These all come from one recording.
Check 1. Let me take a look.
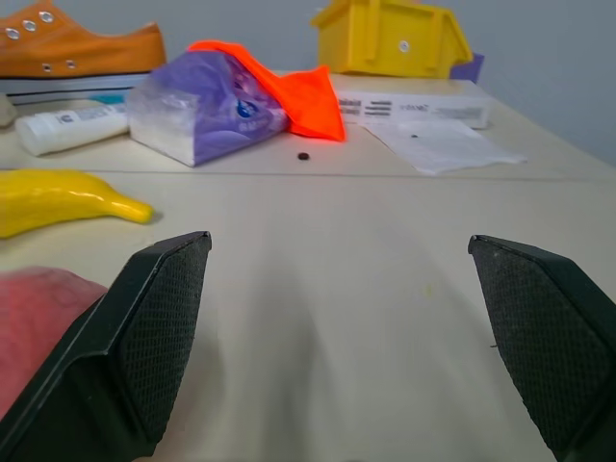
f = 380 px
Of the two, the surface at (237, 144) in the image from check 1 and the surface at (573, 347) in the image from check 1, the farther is the surface at (237, 144) in the image from check 1.
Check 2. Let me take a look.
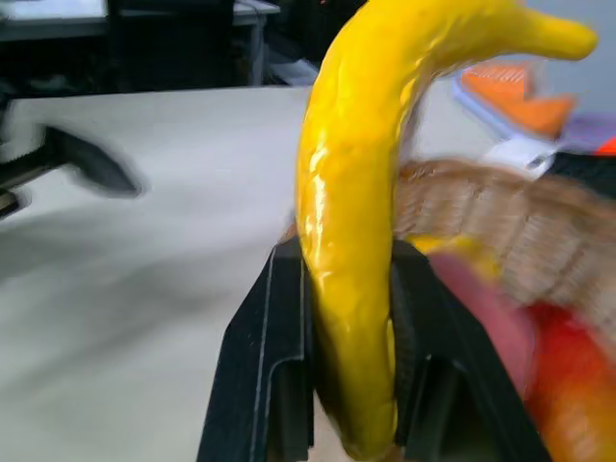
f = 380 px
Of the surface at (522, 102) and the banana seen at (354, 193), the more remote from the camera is the surface at (522, 102).
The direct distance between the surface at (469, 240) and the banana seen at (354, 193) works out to 0.20 meters.
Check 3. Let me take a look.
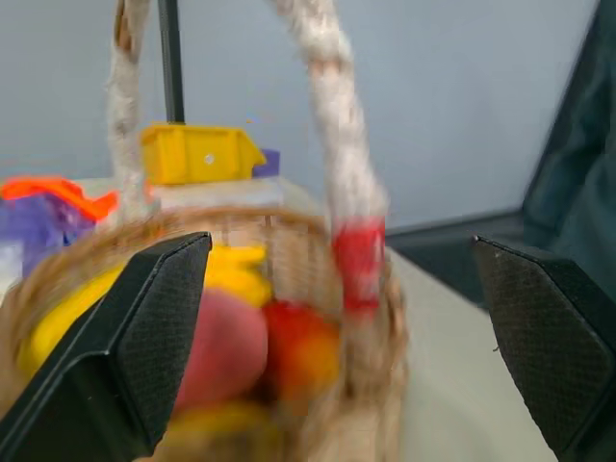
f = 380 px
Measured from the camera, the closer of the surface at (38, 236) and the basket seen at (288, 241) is the basket seen at (288, 241).
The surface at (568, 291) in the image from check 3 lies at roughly 0.07 meters from the camera.
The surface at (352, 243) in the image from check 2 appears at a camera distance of 0.07 meters.
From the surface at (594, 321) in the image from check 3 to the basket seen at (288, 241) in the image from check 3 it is 0.24 meters.
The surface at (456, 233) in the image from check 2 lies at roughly 0.25 meters from the camera.
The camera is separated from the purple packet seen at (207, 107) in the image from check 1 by 0.32 meters.
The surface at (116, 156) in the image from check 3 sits 0.23 meters from the camera.
